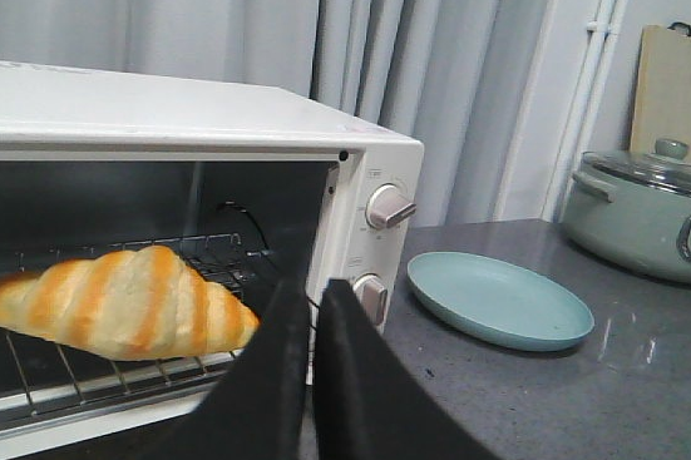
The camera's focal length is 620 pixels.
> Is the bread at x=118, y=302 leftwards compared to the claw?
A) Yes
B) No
A
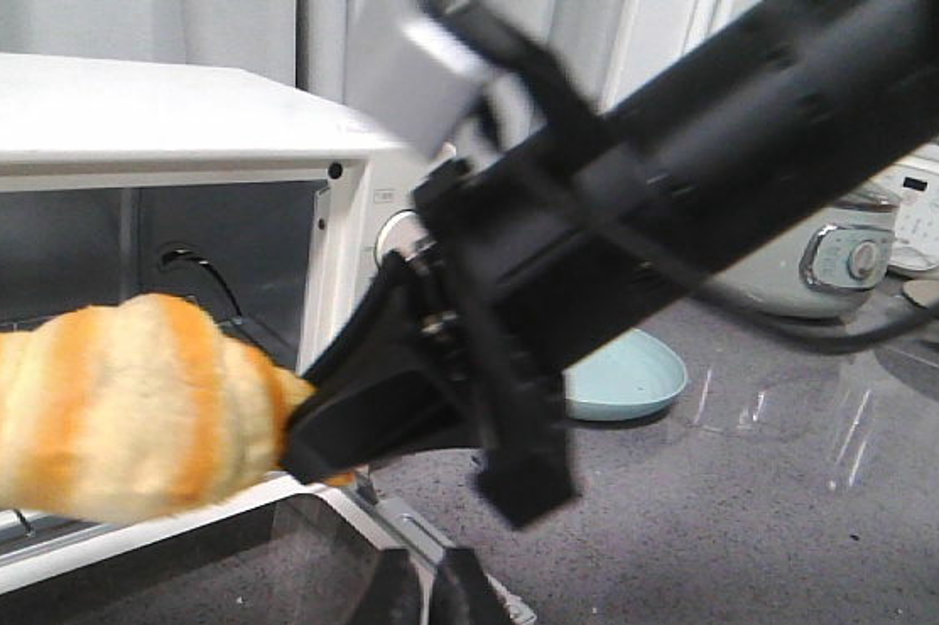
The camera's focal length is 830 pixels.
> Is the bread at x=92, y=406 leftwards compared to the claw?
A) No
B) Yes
B
